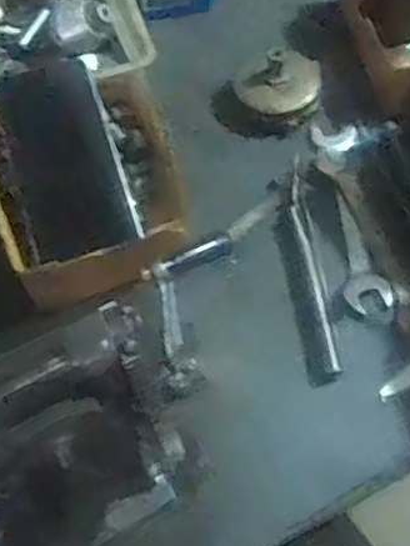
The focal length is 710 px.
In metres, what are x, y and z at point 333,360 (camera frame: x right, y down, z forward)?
(0.089, 0.060, 0.505)

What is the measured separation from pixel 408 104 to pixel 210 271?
0.671ft

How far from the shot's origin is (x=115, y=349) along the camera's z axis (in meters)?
0.337

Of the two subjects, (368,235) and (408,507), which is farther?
(408,507)

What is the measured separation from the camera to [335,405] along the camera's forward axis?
0.495m

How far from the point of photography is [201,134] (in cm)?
62.0

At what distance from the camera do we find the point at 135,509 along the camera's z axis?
18.20 inches

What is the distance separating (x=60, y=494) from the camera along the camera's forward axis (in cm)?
45.7

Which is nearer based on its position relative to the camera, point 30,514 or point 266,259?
point 30,514

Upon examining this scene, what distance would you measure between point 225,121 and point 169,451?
289 mm

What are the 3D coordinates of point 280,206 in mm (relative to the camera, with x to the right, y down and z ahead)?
(59, -52, 556)

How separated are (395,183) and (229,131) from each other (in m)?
0.150

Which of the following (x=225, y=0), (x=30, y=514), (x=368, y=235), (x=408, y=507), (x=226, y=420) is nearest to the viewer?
(x=30, y=514)

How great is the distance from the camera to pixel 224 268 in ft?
1.758

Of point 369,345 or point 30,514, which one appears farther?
point 369,345

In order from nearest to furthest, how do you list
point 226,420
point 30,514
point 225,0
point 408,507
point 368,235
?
point 30,514, point 226,420, point 368,235, point 225,0, point 408,507

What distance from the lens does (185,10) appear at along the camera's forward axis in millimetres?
671

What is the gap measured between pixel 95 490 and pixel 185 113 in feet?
1.078

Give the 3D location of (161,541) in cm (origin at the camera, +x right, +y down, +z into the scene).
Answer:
(-2.6, 16.2, 45.8)

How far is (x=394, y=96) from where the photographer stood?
56.6 centimetres

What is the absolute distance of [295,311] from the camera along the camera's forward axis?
52.2 centimetres

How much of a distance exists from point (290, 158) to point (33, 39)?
26.4cm

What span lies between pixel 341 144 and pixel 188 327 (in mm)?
207
